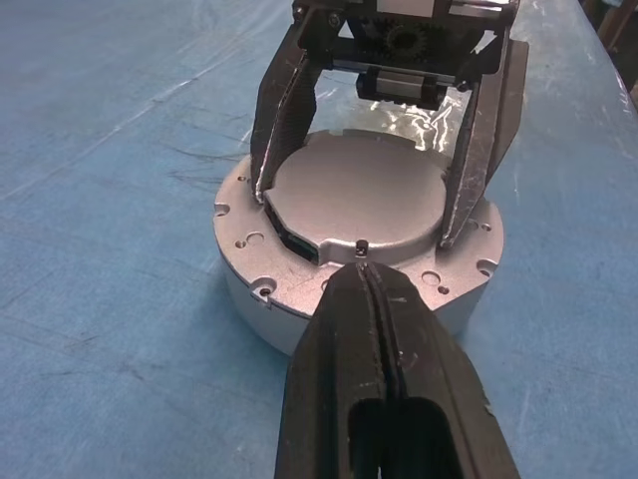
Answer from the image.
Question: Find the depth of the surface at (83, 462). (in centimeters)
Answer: Roughly 10.8 cm from the viewpoint.

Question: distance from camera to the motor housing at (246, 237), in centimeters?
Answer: It's about 12.0 cm away.

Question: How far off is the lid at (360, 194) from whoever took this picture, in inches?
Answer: Estimated at 4.8 in.

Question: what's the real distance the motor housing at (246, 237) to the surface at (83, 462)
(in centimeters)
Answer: It's about 7.8 cm.

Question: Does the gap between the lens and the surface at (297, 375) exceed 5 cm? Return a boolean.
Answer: True

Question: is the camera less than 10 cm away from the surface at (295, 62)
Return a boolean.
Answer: False

